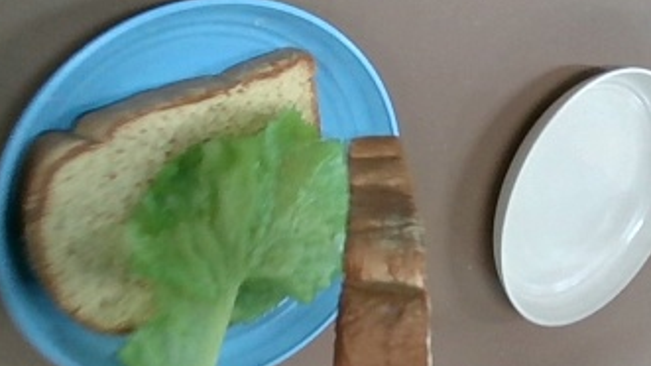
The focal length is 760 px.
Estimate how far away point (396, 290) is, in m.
0.142
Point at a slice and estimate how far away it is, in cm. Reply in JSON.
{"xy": [87, 176], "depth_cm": 31.9}
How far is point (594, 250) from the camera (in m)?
0.629
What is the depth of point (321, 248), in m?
0.375
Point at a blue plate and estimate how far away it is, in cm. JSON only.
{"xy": [179, 40], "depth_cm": 33.9}
